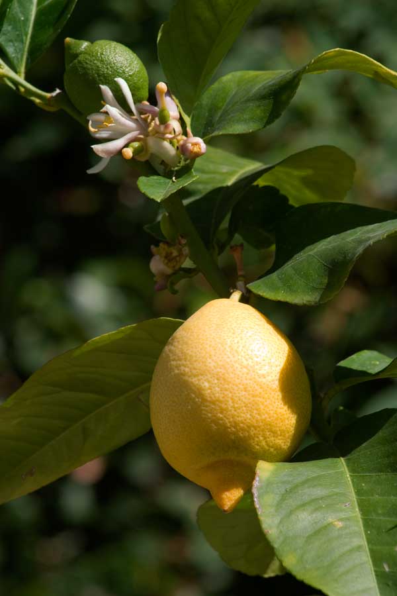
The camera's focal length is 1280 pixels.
Give the depth of the flower cluster at (141, 131) relative to the camera. Use inches. Digits only.
Answer: 22.7
Can you tell whether the green unripe lemon at (101, 73) is broader than 3 inches? True or false?
Answer: false
Set the gripper width for the yellow lemon at (227, 398): how wide is it, in inches? Digits only.
Answer: 2.6
Report the depth value at the green unripe lemon at (101, 73). Use inches. Digits only.
Answer: 22.4
Figure out the length of the flower cluster at (141, 131). Use inches. Digits only.
Answer: 2.1
